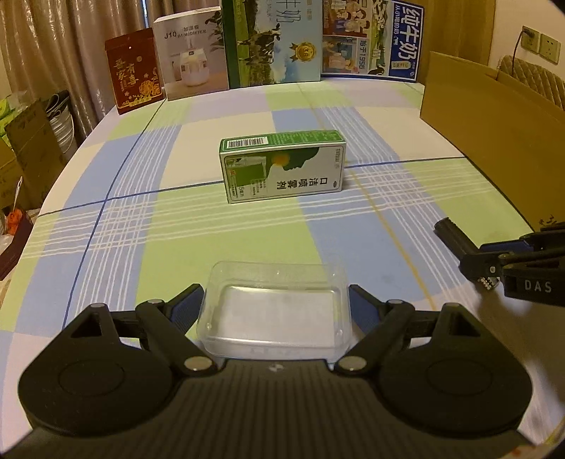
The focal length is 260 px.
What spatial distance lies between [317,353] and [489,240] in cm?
21.2

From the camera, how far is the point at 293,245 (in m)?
0.22

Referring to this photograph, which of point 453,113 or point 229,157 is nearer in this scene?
point 229,157

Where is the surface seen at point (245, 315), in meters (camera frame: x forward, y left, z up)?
(0.162, 0.020, -0.059)

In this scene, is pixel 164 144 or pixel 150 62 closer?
pixel 164 144

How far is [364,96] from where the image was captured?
46.0cm

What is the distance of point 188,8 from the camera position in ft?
3.12

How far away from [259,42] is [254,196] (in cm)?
38.6

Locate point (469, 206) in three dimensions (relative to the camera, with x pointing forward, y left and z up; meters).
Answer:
(0.241, -0.220, 0.021)

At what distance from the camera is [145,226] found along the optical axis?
0.24 m

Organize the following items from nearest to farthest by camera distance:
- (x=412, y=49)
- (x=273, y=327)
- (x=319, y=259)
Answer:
1. (x=273, y=327)
2. (x=319, y=259)
3. (x=412, y=49)

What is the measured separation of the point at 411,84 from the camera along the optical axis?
549 millimetres

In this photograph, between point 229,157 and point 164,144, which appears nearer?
point 229,157

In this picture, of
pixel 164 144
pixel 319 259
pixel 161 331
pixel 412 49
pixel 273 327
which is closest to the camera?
pixel 161 331

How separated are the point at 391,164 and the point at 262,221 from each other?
7.02 inches

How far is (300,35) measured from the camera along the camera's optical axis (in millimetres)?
441

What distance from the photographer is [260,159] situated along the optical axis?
0.23 meters

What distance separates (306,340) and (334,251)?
8.3 cm

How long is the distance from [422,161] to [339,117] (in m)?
0.15

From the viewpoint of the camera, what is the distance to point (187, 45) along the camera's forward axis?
0.41 metres

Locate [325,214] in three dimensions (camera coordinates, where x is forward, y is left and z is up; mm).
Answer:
(240, -46, 9)

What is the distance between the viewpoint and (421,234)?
8.55 inches

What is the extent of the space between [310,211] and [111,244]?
197mm
